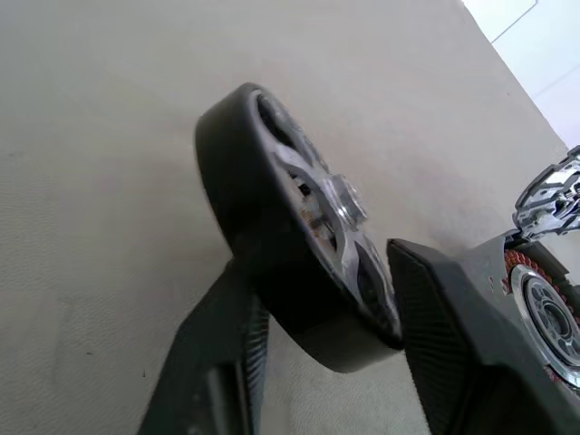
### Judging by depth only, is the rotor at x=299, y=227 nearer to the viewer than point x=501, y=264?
yep

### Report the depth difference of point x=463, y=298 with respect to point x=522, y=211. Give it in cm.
-8.6 cm

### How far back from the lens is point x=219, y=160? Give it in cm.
7.4 cm

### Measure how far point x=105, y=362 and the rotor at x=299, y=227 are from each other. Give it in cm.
5.9 cm

